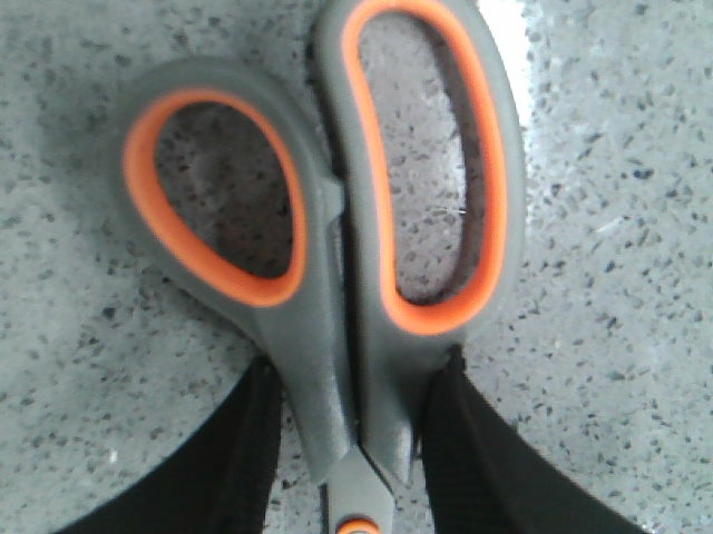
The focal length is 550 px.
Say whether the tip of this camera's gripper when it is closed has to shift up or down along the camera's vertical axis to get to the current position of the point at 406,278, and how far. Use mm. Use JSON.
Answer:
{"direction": "up", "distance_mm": 25}

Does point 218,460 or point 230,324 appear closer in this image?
point 218,460

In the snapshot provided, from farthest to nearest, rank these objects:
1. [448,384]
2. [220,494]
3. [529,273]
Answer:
[529,273]
[448,384]
[220,494]

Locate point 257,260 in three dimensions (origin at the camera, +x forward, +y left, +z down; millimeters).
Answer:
(124, 22, 4)

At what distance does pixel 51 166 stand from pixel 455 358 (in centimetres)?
9.5

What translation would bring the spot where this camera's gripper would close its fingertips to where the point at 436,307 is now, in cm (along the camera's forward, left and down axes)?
(0.2, -1.7, -1.9)

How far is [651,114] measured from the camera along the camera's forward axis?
115 millimetres

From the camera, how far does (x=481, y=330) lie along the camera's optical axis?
119 mm

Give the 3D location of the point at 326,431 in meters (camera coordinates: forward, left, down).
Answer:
(0.121, 0.007, 0.041)

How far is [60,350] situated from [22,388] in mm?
14

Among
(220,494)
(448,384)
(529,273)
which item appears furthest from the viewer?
(529,273)

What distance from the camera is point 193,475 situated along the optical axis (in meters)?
0.073

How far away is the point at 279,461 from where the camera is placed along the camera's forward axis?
0.101 meters

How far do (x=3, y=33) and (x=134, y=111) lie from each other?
0.034 m

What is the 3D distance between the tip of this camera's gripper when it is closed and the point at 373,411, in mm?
5

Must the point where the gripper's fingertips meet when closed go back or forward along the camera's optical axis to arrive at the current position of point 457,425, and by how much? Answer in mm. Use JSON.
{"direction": "back", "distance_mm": 27}

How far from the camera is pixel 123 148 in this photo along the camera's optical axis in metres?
0.108

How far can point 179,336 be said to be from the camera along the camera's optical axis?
129 mm

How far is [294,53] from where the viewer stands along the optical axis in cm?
11.3

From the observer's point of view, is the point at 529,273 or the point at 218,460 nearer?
the point at 218,460

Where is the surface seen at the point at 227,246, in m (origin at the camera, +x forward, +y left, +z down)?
(0.123, 0.029, 0.000)

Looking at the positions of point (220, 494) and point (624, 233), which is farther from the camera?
point (624, 233)

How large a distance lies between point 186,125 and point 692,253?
0.370ft

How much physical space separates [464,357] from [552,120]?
56 millimetres

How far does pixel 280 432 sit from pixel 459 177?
0.207 ft

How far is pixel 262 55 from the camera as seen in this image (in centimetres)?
11.3

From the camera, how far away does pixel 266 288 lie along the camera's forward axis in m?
0.114
